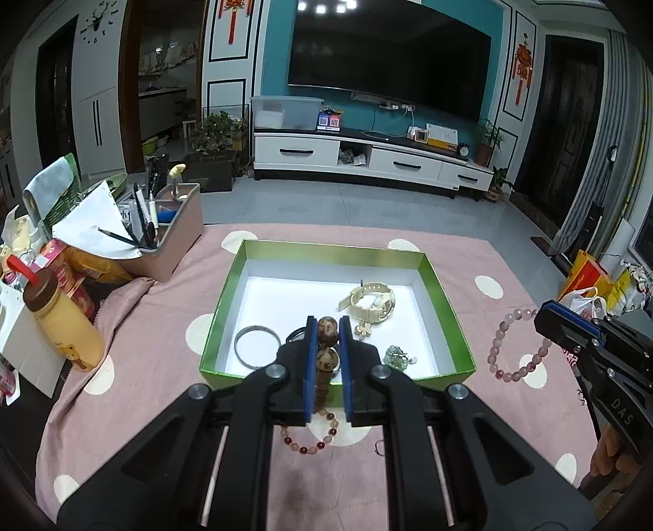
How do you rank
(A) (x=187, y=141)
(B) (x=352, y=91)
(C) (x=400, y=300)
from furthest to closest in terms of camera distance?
(A) (x=187, y=141) → (B) (x=352, y=91) → (C) (x=400, y=300)

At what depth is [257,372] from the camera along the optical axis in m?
0.08

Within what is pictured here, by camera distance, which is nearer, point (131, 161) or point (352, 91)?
point (352, 91)

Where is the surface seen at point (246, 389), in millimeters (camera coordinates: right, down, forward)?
(-25, 41, 69)

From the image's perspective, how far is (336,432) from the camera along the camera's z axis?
0.721 ft

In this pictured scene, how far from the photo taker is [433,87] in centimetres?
156.4

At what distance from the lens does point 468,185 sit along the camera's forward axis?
1.90 meters

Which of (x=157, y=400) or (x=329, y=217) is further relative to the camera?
(x=329, y=217)

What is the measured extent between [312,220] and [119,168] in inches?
86.16

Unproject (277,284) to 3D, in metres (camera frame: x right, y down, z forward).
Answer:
(-0.075, 0.040, 0.381)

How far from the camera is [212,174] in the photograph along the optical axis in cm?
150.5

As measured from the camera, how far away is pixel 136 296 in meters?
0.30

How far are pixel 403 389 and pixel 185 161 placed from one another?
1.83 metres

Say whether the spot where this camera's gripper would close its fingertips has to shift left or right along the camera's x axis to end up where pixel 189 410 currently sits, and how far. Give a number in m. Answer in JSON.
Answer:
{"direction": "left", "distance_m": 0.040}

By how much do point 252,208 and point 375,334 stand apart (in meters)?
1.30

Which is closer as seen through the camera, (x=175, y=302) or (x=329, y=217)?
(x=175, y=302)

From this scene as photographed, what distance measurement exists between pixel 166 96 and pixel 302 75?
2.18 meters

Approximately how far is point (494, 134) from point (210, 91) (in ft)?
8.35

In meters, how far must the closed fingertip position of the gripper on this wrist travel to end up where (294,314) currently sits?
0.22

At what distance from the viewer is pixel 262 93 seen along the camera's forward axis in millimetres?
1612

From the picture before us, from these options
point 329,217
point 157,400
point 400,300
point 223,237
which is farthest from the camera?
point 329,217

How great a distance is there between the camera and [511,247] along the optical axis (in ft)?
4.95

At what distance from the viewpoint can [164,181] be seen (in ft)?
1.32

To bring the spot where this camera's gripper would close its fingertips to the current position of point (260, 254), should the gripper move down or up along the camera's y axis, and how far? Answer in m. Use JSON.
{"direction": "up", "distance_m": 0.042}

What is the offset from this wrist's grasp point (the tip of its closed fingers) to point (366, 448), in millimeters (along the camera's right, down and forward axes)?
(43, 166, 77)

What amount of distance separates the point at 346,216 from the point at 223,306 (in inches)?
51.09

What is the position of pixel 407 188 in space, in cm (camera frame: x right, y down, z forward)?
(66.1, -57.8, 193.0)
